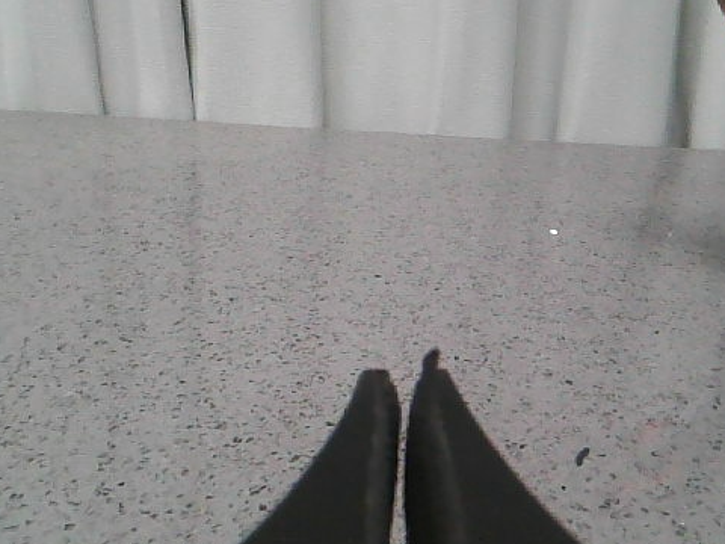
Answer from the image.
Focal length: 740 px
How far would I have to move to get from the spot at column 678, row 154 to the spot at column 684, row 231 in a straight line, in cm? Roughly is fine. 18 cm.
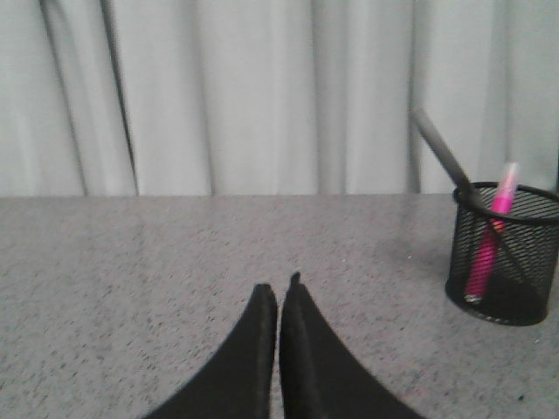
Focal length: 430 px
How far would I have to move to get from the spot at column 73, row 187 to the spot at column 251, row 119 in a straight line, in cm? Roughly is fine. 27 cm.
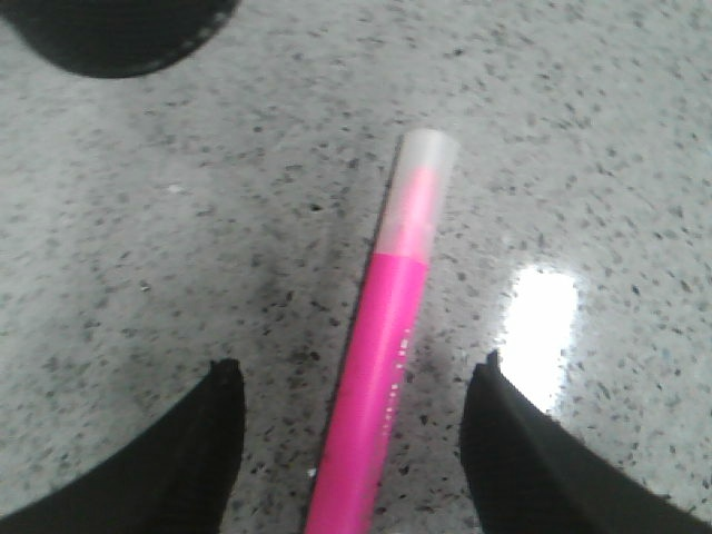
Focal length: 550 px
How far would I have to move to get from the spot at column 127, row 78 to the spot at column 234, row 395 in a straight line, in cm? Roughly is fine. 12 cm.
